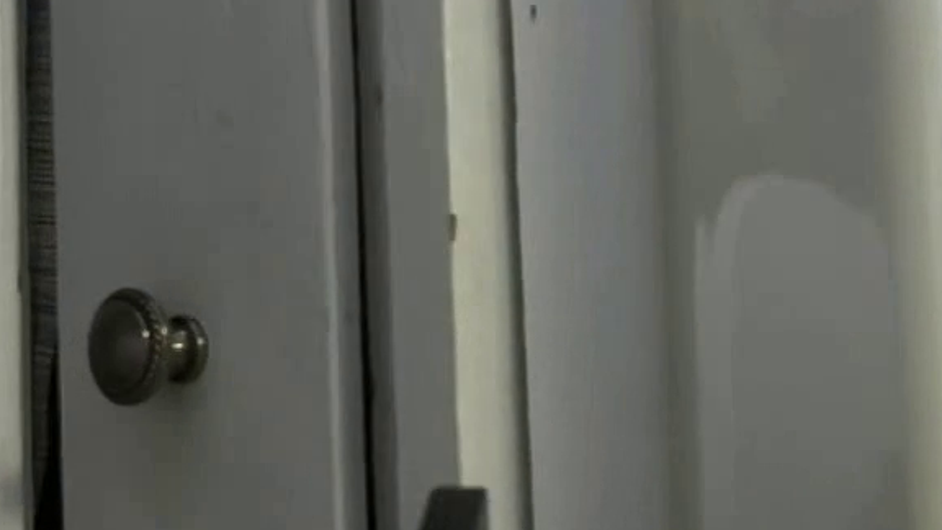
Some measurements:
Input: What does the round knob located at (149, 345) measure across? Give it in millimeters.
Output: 28 mm
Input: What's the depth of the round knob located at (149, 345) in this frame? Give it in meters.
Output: 0.296 m
